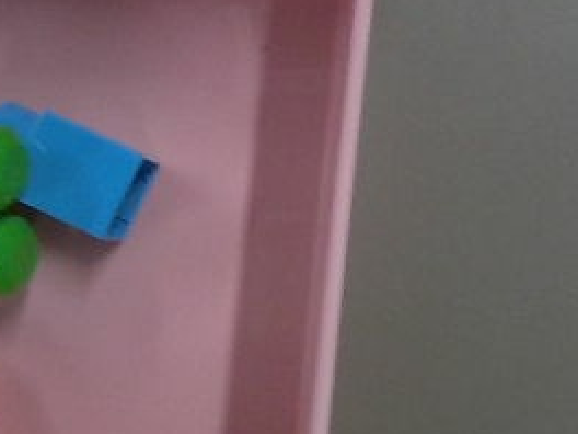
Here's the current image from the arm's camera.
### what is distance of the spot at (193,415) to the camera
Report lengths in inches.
14.6 inches

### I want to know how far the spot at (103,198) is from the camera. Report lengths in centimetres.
35.0 centimetres

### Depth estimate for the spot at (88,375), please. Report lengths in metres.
0.374 metres

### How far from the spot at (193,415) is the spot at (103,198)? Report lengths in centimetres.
8.6 centimetres

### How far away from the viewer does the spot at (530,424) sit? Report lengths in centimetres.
36.5 centimetres

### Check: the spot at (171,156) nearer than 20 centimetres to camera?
no

